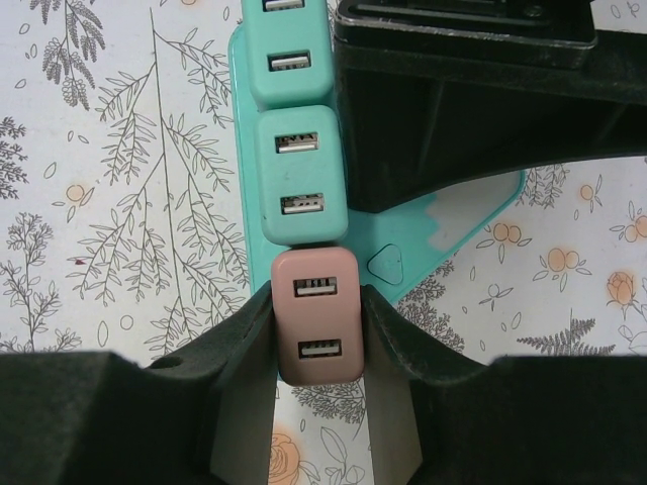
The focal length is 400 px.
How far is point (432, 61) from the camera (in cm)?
8.0
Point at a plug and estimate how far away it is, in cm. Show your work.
Location: (316, 318)
Endpoints: (313, 249), (322, 384)
Size in the image = √((322 - 313)² + (384 - 249)²) = 135 px
Physical size ≈ 3.9 cm
Depth = focal length × physical size / size in the image = 400 × 3.9 / 135 = 11.6 cm
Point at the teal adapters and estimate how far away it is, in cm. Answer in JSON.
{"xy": [293, 177], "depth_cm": 11.5}
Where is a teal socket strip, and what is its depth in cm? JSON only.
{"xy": [404, 253], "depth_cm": 16.0}
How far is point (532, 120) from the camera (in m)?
0.101
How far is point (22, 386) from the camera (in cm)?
3.2
